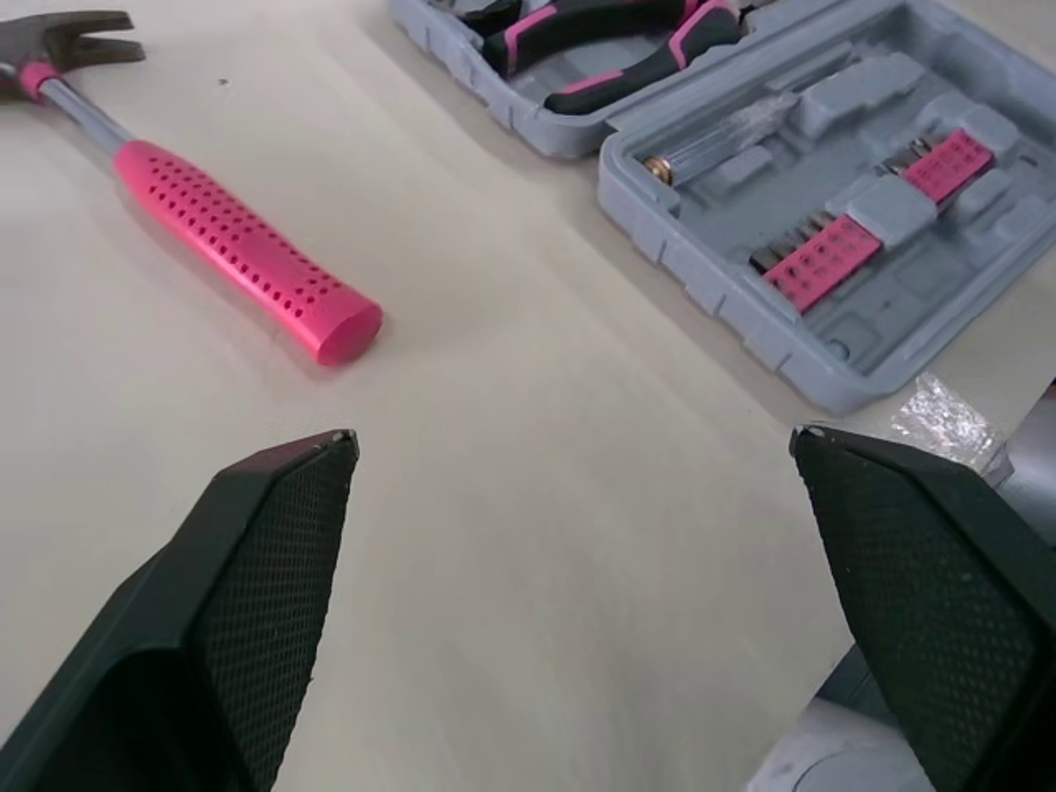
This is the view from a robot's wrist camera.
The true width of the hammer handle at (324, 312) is 20 millimetres.
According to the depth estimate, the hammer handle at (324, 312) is 181 millimetres from the camera.
